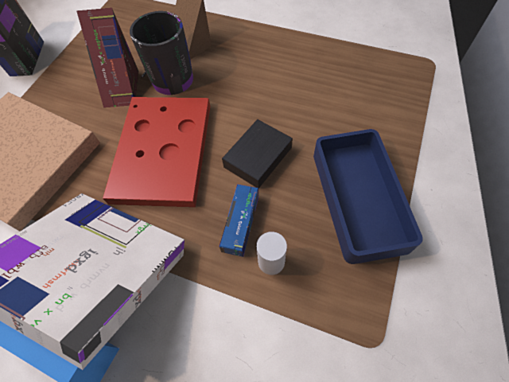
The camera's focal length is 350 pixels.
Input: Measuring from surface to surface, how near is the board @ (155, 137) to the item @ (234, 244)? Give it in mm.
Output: 44
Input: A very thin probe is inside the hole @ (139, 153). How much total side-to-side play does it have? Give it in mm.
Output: 11
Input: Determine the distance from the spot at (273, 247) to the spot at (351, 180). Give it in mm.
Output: 142
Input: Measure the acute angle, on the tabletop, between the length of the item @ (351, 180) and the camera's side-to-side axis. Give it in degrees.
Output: 80
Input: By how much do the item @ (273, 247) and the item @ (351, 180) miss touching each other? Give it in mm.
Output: 61
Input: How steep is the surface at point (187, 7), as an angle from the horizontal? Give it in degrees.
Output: 58
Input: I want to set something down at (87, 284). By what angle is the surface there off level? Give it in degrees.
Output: 29
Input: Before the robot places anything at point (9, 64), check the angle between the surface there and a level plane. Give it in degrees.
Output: 90
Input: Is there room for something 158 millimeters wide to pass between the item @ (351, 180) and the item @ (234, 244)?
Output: No.
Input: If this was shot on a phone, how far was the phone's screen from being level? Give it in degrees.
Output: 28
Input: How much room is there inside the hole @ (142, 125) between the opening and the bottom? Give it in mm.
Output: 7
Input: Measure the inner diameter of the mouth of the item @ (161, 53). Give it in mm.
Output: 58
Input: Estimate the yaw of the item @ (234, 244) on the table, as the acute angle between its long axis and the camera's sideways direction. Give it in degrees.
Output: 77
